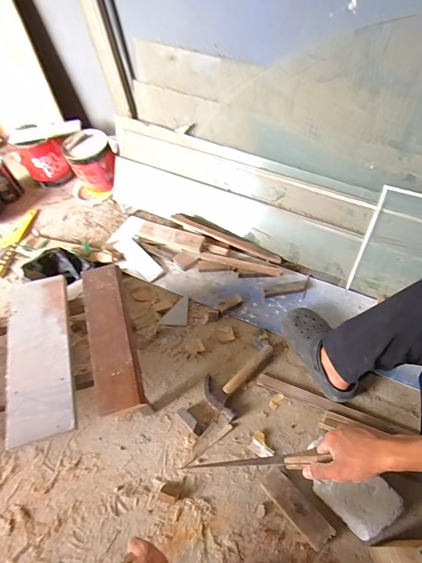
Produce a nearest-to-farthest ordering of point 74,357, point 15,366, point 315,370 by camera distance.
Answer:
point 15,366 < point 315,370 < point 74,357

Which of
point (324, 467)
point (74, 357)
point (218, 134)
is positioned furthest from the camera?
point (218, 134)

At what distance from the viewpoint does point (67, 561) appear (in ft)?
2.066

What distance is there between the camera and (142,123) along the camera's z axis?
3.793 feet

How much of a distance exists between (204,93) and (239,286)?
0.538 m

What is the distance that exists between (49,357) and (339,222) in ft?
2.655

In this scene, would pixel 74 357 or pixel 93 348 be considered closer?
pixel 93 348

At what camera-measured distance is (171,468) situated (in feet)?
2.316

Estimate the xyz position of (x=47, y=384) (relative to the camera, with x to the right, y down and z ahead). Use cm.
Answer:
(-29.9, 20.2, 62.9)

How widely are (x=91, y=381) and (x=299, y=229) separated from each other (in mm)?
710

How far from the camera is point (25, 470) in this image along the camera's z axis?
74.7 centimetres

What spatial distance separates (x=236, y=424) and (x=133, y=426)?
0.843 feet

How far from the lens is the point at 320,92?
2.695 feet

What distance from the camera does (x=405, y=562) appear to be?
42.3 cm

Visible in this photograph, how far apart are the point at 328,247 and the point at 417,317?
0.490 m

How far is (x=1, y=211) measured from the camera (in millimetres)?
1313

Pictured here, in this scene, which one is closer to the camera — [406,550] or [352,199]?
[406,550]

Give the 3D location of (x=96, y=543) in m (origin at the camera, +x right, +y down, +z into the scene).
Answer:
(-0.240, 0.559, 0.640)

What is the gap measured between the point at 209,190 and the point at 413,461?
0.949 m

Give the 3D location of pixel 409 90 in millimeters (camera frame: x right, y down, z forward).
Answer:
(450, -416, 735)

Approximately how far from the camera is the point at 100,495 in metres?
0.694

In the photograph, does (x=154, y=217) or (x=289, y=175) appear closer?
(x=289, y=175)

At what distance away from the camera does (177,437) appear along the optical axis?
29.39 inches
